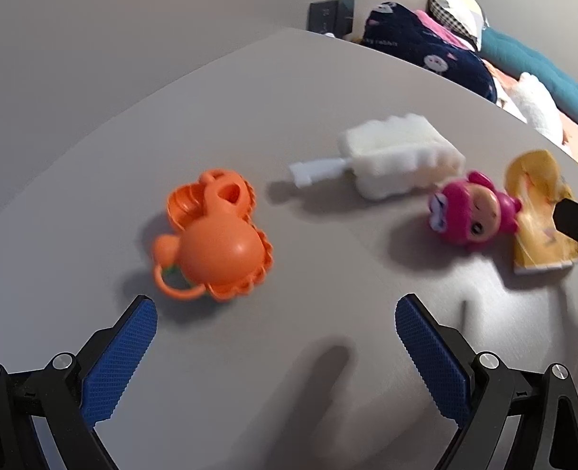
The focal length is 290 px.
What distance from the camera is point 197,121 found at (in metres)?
0.21

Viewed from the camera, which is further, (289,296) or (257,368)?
(289,296)

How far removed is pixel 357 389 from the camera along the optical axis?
0.378 ft

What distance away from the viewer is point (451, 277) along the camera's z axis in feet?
0.49

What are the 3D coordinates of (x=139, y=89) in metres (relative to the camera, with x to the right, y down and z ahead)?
(-0.141, -0.137, 0.226)

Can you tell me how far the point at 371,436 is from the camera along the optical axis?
0.10 meters

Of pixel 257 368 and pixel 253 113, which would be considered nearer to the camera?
pixel 257 368

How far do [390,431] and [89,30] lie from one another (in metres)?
0.32

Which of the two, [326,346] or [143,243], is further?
[143,243]

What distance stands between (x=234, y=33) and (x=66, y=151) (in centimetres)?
23.3

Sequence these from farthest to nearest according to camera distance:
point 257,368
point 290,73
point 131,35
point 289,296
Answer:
point 290,73, point 131,35, point 289,296, point 257,368

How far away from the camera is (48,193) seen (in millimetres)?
165

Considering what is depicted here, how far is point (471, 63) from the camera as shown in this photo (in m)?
0.41

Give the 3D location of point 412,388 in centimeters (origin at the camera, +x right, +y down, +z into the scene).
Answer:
(5.8, 7.2, 11.5)

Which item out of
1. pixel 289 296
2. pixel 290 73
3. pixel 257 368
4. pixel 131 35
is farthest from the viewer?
pixel 290 73

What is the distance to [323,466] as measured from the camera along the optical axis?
0.310 ft

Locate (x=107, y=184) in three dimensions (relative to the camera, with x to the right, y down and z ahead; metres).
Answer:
(-0.125, -0.034, 0.173)

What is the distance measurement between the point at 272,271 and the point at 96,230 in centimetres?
11.1

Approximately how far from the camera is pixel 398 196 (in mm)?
180

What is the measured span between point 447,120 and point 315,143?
0.15 meters

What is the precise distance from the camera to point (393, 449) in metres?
0.10

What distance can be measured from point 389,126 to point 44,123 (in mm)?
257

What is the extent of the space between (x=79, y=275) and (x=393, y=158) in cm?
19.0
